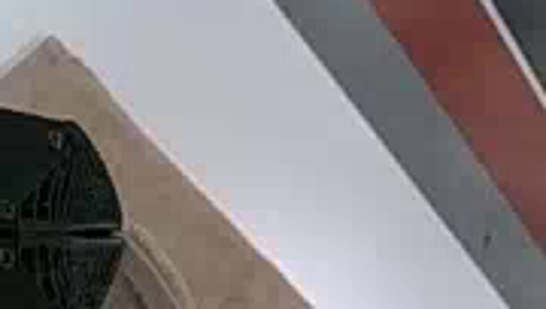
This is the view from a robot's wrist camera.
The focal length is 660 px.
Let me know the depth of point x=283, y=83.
57.4 cm

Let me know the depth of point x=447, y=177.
234.9 cm

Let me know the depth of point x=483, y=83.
281.3 cm

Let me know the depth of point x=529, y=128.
302.0 cm

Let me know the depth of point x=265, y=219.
51.1 cm

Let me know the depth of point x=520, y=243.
260.9 cm

